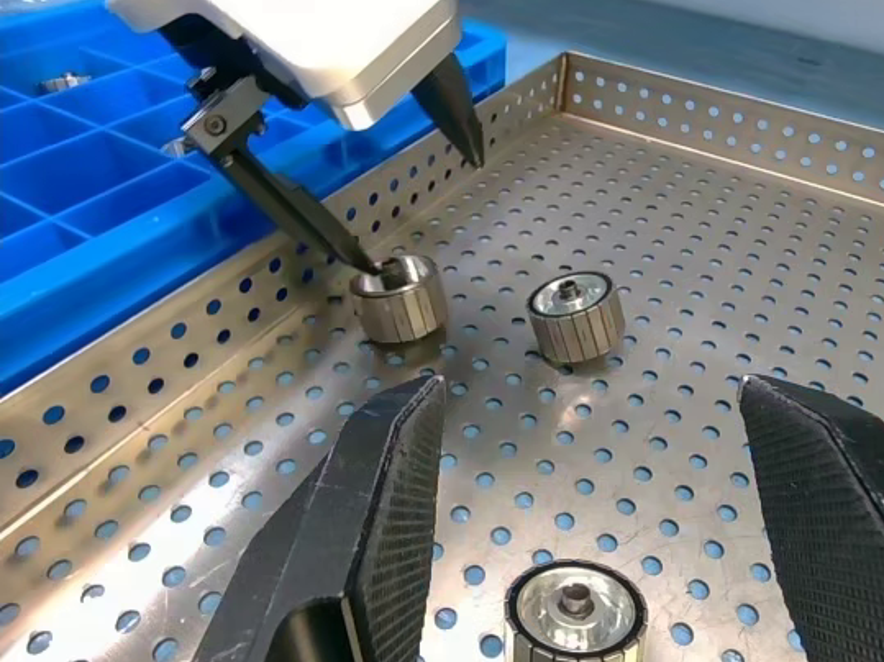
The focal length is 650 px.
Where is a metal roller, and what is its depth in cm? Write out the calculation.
Pixel: (578, 618)
Opposite edges: (505, 640), (643, 640)
Span in pixels = 643 - 505 = 138 px
Actual span ~ 3.3 cm
Distance = focal length * actual span / span in pixels = 650 * 3.3 / 138 = 15.5 cm
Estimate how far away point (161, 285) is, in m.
0.222
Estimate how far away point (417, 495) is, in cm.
8.2
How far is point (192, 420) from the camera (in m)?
0.232
